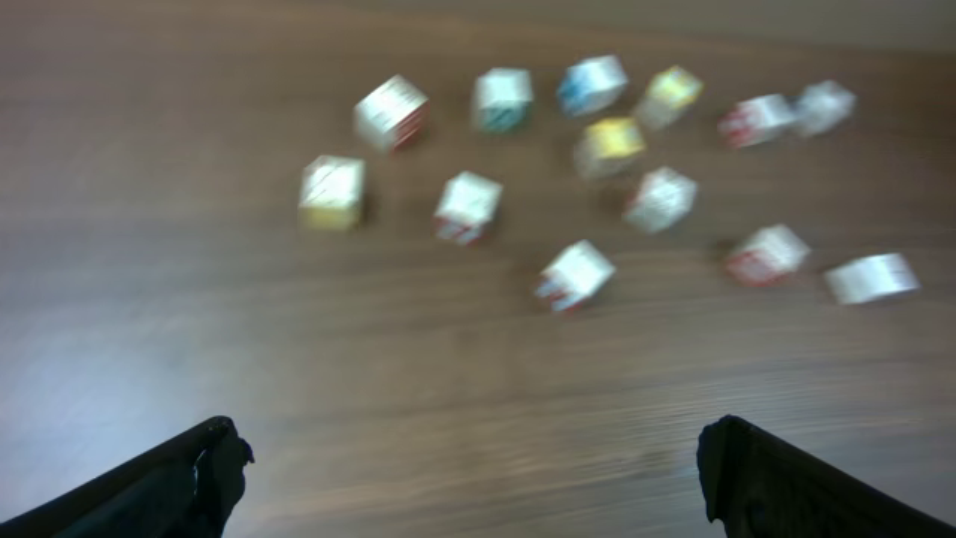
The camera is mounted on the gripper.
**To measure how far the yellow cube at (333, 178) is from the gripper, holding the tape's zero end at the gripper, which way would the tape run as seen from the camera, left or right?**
Left

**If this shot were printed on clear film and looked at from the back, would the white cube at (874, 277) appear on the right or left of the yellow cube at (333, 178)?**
Left

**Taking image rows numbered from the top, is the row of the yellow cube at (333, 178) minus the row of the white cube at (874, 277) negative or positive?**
Negative

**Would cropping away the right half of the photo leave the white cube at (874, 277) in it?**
No

